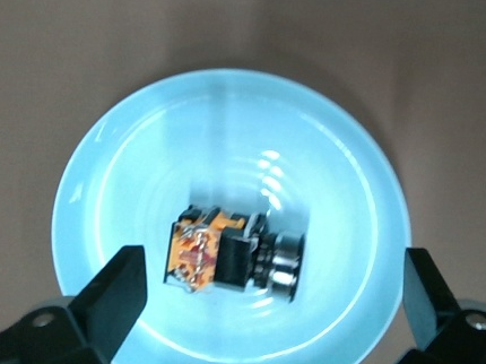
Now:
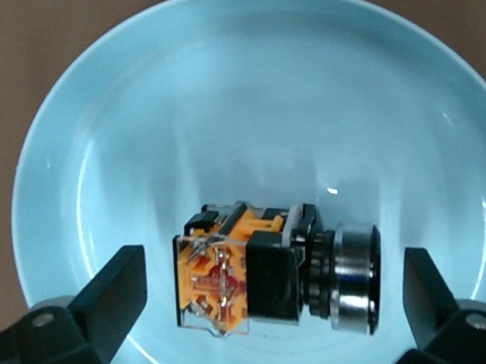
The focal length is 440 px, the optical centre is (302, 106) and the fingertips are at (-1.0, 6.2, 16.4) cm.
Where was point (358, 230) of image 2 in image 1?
[292, 235]
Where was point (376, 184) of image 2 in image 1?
[308, 208]
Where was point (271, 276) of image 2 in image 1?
[233, 257]
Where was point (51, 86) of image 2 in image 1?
[84, 134]
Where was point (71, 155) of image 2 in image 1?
[96, 176]
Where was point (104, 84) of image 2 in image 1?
[123, 130]
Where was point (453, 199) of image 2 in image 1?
[357, 222]
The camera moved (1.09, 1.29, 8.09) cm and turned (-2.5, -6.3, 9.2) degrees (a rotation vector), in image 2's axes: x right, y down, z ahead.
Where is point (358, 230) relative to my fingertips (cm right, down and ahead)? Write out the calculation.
Match in image 1: (292, 235)
Lens distortion: small
Without the rotation = (292, 235) rotated by (2.5, 6.3, -9.2) degrees = (359, 211)
Disparity in y = 211 - 230 = -19 px
Pixels from centre = 211 - 106 = 105 px
Depth = (focal length * move down - pixels from centre * move ahead) / disparity = (440 * 1.29 - 105 * 8.09) / (-19) = (567.6 - 849.45) / (-19) = -281.85 / (-19) = 14.8 cm
Right of the camera = (x - centre x) * depth / focal length = (358 - 302) * 14.8 / 440 = 1.9 cm
Down from the camera = (y - centre y) * depth / focal length = (230 - 106) * 14.8 / 440 = 4.2 cm
Offset = (right, down, depth) - fingertips = (1.9, 4.2, 14.8) - (-1.0, 6.2, 16.4) = (2.9, -2.0, -1.6) cm
If I closed now, would that point be between the fingertips? no
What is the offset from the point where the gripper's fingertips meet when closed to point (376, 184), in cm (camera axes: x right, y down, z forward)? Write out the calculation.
Match in image 1: (308, 208)
Lens distortion: small
Without the rotation = (308, 208) rotated by (2.5, 6.3, -9.2) degrees = (371, 183)
Disparity in x = 371 - 376 = -5 px, too small to triangulate
Depth: about 15.6 cm
Right of the camera = (x - centre x) * depth / focal length = (376 - 302) * 15.6 / 440 = 2.6 cm
Down from the camera = (y - centre y) * depth / focal length = (184 - 106) * 15.6 / 440 = 2.8 cm
Offset = (right, down, depth) - fingertips = (2.6, 2.8, 15.6) - (-1.0, 6.2, 16.4) = (3.6, -3.4, -0.8) cm
If I closed now, would that point be between the fingertips? no
